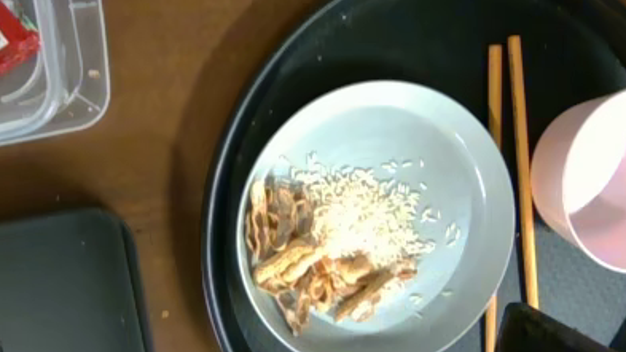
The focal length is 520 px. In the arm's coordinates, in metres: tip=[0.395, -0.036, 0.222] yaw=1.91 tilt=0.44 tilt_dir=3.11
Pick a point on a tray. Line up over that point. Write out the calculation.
Tray: pixel (408, 29)
Spot straight below the gripper: (190, 185)
Offset right in the picture ≈ 0.141 m
Offset up in the picture ≈ 0.102 m
Picture right, in the arm's axes = (cos(yaw), sin(yaw)) = (cos(1.91), sin(1.91)) = (-0.333, 0.943)
Picture up, in the arm's axes = (-sin(yaw), cos(yaw)) = (-0.943, -0.333)
Move = offset right * picture right + offset up * picture up = 0.141 * (-0.333, 0.943) + 0.102 * (-0.943, -0.333) = (-0.143, 0.099) m
Goal = tip + move = (0.395, -0.036) + (-0.143, 0.099) = (0.252, 0.063) m
Length of the move = sqrt((-0.143)^2 + 0.099^2) = 0.174 m
Already lined up (within 0.02 m)? 0.174 >= 0.02, so no
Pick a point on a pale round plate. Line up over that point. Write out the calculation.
Pale round plate: pixel (373, 125)
Spot straight below the gripper: (190, 185)
Offset right in the picture ≈ 0.118 m
Offset up in the picture ≈ 0.039 m
Picture right, in the arm's axes = (cos(yaw), sin(yaw)) = (cos(1.91), sin(1.91)) = (-0.333, 0.943)
Picture up, in the arm's axes = (-sin(yaw), cos(yaw)) = (-0.943, -0.333)
Move = offset right * picture right + offset up * picture up = 0.118 * (-0.333, 0.943) + 0.039 * (-0.943, -0.333) = (-0.076, 0.098) m
Goal = tip + move = (0.395, -0.036) + (-0.076, 0.098) = (0.319, 0.062) m
Length of the move = sqrt((-0.076)^2 + 0.098^2) = 0.124 m
Already lined up (within 0.02 m)? 0.124 >= 0.02, so no
